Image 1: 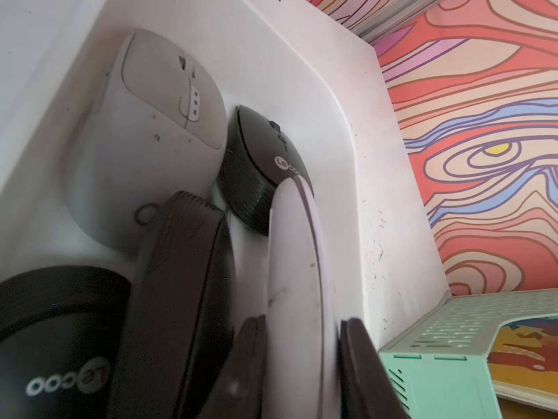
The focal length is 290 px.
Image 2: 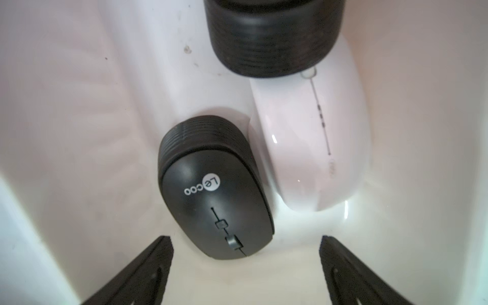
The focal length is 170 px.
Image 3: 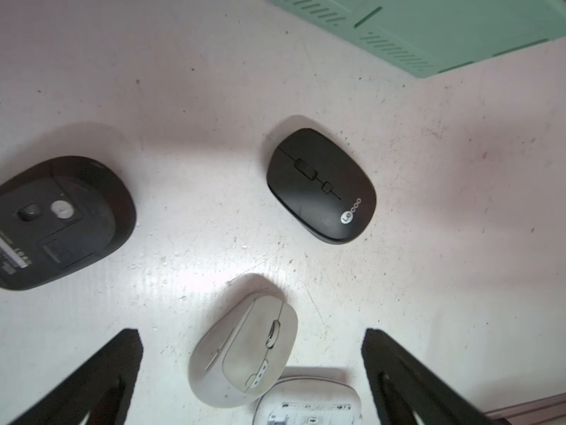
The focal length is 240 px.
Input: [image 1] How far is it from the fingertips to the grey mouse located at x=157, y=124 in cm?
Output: 9.5 centimetres
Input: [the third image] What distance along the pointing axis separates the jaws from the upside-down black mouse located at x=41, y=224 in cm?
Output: 5.0 centimetres
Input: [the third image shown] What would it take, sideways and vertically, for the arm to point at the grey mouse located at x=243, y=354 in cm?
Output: 0.5 centimetres left, then 7.9 centimetres down
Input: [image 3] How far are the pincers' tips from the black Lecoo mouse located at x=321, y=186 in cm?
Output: 11.0 centimetres
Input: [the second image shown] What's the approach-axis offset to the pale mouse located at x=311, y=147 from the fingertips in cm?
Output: 1.6 centimetres
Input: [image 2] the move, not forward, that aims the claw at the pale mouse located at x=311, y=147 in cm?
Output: 3.4 centimetres right, then 4.9 centimetres up
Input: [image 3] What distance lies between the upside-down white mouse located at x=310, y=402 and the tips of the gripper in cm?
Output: 17.4 centimetres
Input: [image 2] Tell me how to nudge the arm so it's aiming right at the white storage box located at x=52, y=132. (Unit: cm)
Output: 8.0 centimetres left, then 6.2 centimetres up
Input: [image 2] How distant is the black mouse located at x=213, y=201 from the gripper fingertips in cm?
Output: 3.0 centimetres
